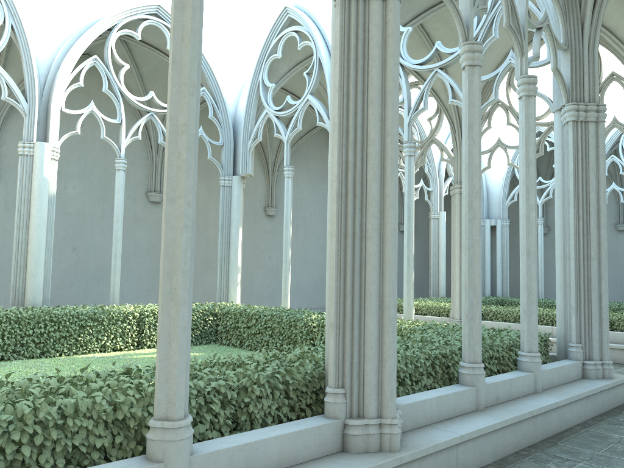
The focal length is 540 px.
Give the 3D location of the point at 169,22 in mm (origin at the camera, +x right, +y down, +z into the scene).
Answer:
(-3347, -4960, 12657)

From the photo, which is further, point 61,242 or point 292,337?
point 61,242

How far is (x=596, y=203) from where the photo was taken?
7337 millimetres

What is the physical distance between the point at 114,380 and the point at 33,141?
8.37m

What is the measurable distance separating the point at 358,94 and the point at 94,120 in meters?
13.4

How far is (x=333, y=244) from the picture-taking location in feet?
13.5

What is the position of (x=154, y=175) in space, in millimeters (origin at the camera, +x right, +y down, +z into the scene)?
(-4854, -1812, 16651)

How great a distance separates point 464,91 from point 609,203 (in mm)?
20884

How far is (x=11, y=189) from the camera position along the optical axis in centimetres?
1401

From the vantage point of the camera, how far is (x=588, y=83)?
754 cm

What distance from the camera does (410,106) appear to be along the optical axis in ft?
32.2

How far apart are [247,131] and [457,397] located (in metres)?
9.58

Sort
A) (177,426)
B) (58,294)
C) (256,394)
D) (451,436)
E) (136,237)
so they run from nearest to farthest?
(177,426), (256,394), (451,436), (58,294), (136,237)

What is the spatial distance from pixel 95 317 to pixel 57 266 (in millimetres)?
5453

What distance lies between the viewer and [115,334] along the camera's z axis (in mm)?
10508

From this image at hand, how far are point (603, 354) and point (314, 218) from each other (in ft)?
49.2

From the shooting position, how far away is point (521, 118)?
6498 millimetres

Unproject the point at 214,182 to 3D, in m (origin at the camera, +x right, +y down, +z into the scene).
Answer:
(-3.30, -1.75, 18.33)

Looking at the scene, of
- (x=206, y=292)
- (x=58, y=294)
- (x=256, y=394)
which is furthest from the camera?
(x=206, y=292)

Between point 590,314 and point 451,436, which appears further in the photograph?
point 590,314

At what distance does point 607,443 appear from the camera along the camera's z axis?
5458 millimetres

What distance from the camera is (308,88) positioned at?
1170cm

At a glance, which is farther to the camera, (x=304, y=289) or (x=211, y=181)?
(x=304, y=289)
